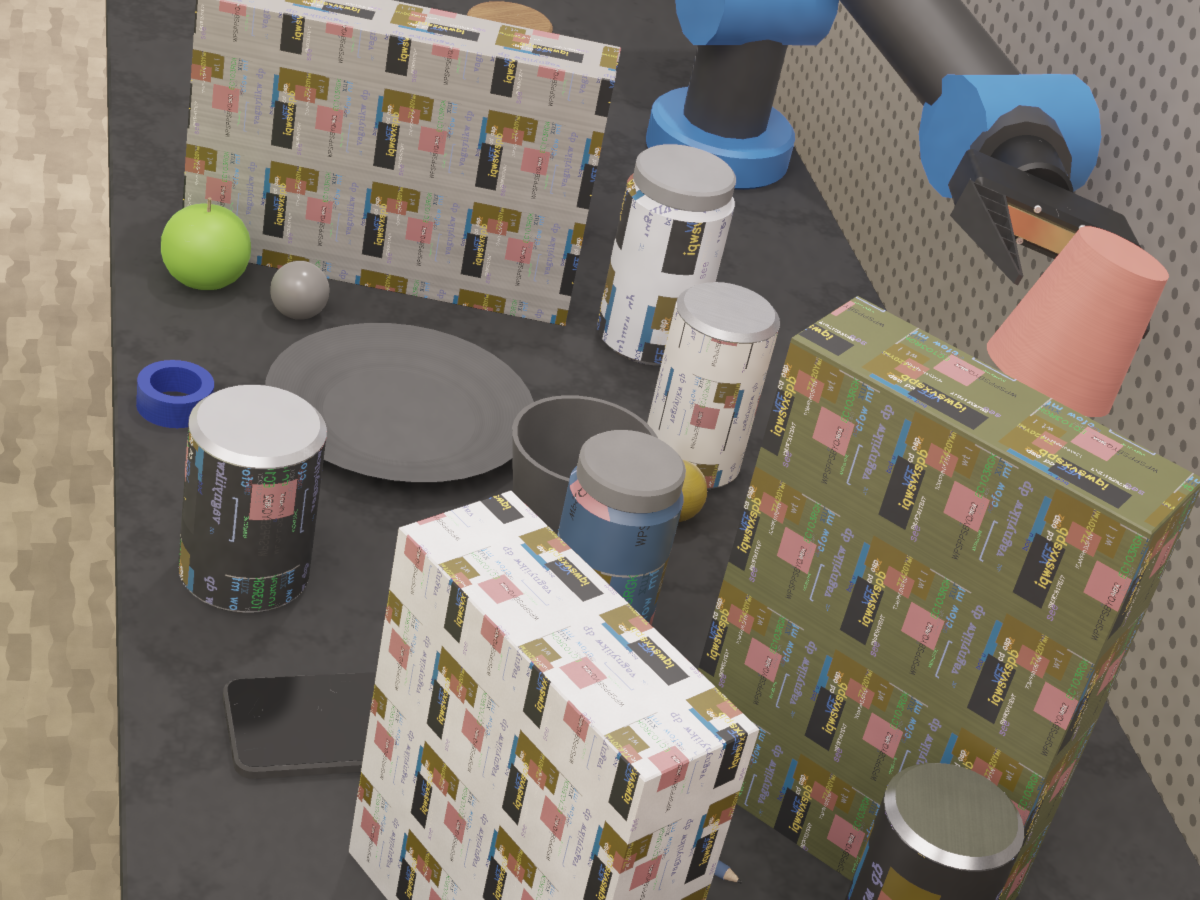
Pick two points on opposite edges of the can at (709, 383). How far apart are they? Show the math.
Physical span ≈ 6.5 cm
Opposite edges: (660, 370), (759, 397)
Span in the image = √((759 − 660)² + (397 − 370)²) = 103 px
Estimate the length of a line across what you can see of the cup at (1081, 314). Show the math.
Physical span ≈ 7.2 cm
Opposite edges: (1031, 288), (1138, 345)
Span in the image = √((1138 − 1031)² + (345 − 288)²) = 121 px
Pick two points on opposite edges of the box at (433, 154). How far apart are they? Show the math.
Physical span ≈ 27.7 cm
Opposite edges: (189, 105), (592, 186)
Span in the image = √((592 − 189)² + (186 − 105)²) = 411 px
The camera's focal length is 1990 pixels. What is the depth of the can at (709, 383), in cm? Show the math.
Depth = focal length × physical span / span in the image = 1990 × 6.5 / 103 = 125.6 cm
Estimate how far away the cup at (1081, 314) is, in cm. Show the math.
Depth = focal length × physical span / span in the image = 1990 × 7.2 / 121 = 118.4 cm
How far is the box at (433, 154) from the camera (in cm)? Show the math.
Depth = focal length × physical span / span in the image = 1990 × 27.7 / 411 = 134.1 cm
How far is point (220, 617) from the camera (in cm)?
110.7
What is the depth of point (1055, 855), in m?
1.075
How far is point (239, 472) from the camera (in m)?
1.051
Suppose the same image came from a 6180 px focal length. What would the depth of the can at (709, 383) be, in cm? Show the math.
Depth = focal length × physical span / span in the image = 6180 × 6.5 / 103 = 390.0 cm
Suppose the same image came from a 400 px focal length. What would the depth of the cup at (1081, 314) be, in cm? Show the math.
Depth = focal length × physical span / span in the image = 400 × 7.2 / 121 = 23.8 cm
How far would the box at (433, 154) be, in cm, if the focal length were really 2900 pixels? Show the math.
Depth = focal length × physical span / span in the image = 2900 × 27.7 / 411 = 195.5 cm
